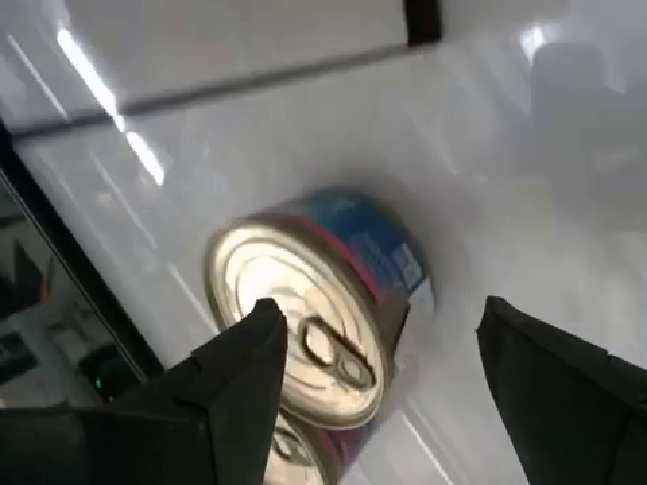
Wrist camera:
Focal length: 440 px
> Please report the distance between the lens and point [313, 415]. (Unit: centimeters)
17.0
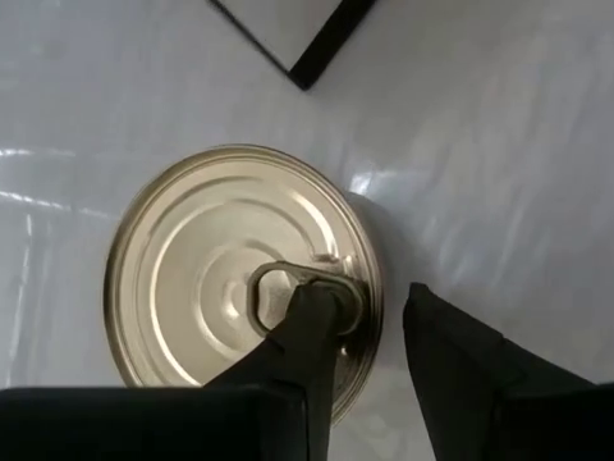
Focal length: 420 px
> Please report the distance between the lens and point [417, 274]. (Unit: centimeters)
13.8
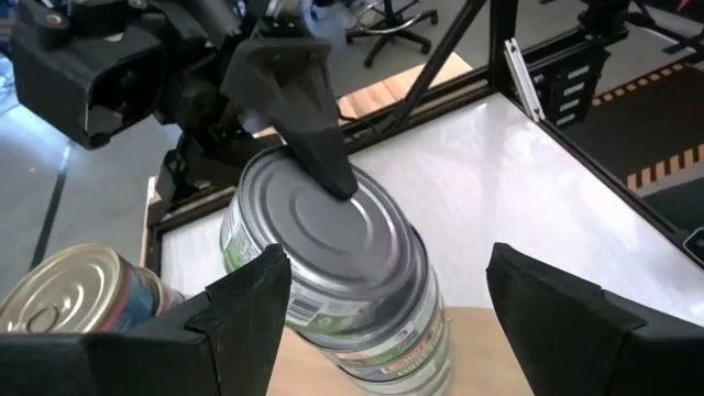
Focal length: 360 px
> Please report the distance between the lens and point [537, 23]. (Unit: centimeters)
220.4
